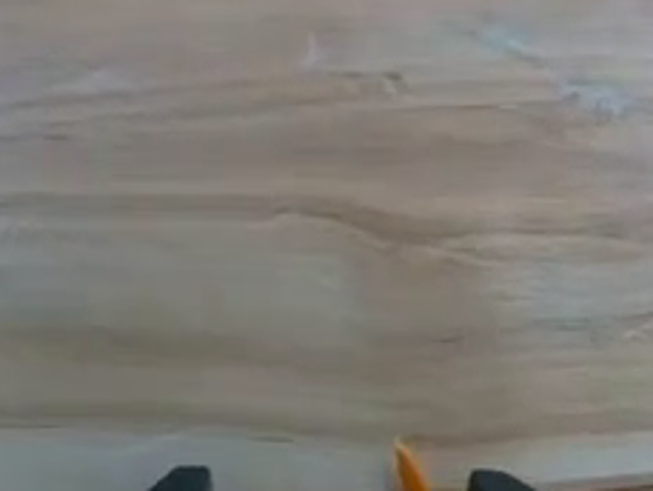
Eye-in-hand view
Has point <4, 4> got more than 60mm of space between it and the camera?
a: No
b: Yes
b: Yes

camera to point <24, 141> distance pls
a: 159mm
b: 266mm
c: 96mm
c: 96mm

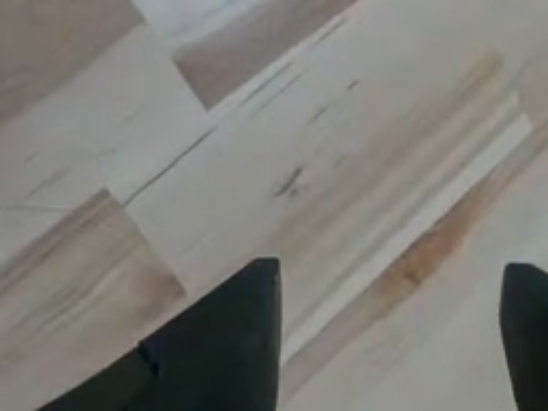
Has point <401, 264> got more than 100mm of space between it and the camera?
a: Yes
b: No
a: Yes

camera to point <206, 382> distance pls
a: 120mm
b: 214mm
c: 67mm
c: 67mm

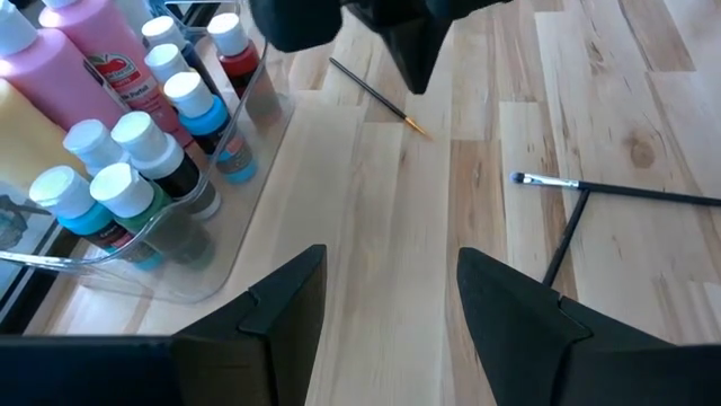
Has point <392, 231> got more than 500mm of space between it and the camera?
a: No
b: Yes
a: No

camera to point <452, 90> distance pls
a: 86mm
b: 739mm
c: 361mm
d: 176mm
c: 361mm

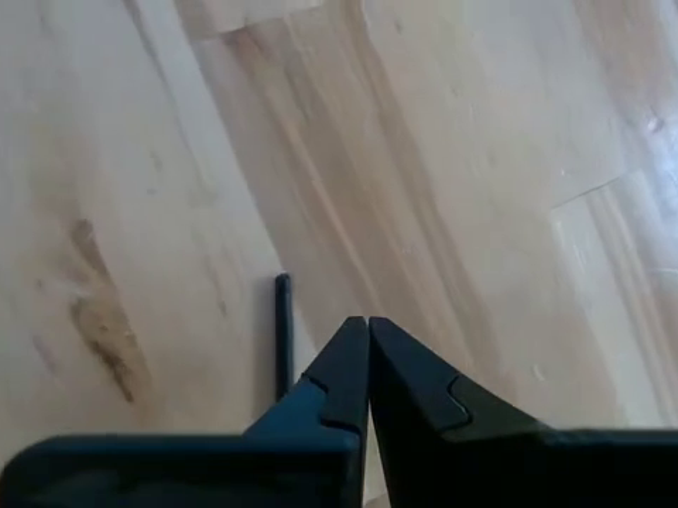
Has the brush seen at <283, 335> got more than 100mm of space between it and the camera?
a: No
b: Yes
b: Yes

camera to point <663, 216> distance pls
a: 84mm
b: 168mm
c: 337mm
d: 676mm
b: 168mm

